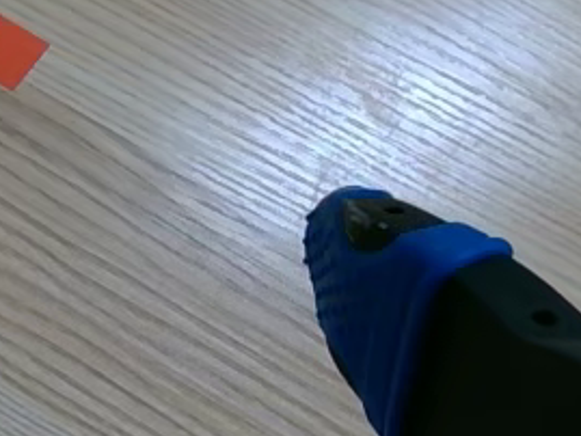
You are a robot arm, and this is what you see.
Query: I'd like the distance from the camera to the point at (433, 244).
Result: The point at (433, 244) sits about 10.5 cm away.
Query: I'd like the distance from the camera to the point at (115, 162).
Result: The point at (115, 162) sits about 26.4 cm away.
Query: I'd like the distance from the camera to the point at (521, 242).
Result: The point at (521, 242) sits about 29.1 cm away.
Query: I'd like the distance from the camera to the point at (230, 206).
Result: The point at (230, 206) sits about 26.9 cm away.
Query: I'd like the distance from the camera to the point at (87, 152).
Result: The point at (87, 152) sits about 26.2 cm away.
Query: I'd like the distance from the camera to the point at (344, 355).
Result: The point at (344, 355) sits about 12.4 cm away.
